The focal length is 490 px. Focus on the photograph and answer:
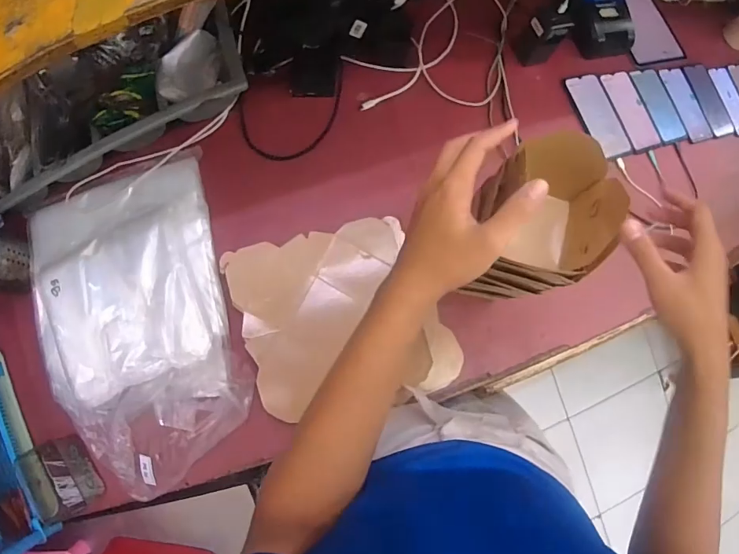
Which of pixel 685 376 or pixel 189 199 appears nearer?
pixel 685 376

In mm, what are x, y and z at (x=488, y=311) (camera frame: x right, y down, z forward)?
(169, 50, 676)

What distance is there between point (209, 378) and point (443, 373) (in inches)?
13.09

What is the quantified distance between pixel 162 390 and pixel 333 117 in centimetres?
48.4

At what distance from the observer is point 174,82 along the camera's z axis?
0.646m

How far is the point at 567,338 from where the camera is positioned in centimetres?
69.7

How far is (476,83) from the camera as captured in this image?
2.447 ft

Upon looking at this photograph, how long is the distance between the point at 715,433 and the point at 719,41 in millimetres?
988

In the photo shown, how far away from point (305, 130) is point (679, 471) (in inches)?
25.85

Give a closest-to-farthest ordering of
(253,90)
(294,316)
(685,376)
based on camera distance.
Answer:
1. (685,376)
2. (294,316)
3. (253,90)

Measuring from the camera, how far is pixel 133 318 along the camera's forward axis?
63.5cm

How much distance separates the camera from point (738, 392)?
4.824 feet

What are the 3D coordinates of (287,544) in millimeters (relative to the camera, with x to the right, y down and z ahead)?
(-74, 214, 344)

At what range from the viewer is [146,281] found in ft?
2.100

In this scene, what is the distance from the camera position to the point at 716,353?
304mm

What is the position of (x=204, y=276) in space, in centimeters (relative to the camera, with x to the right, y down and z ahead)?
(-23.8, 0.0, 66.9)

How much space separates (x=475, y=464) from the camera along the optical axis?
405 millimetres

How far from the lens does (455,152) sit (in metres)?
0.384

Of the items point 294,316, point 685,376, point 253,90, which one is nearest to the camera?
point 685,376

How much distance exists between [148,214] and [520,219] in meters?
0.553

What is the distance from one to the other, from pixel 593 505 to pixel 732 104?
4.268ft

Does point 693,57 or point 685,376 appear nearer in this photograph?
point 685,376

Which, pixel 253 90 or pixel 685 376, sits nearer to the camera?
pixel 685 376
